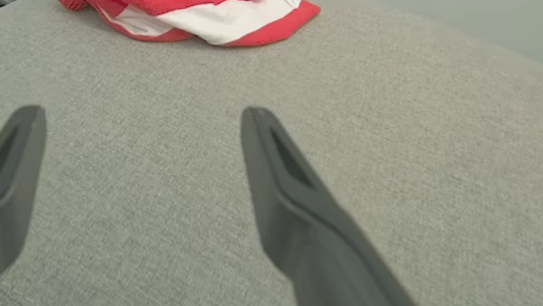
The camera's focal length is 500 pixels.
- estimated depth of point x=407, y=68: 0.42 metres
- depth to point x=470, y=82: 0.43 metres
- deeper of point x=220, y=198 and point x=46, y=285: point x=220, y=198
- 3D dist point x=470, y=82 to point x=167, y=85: 0.25 metres
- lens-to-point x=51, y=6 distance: 0.35 metres
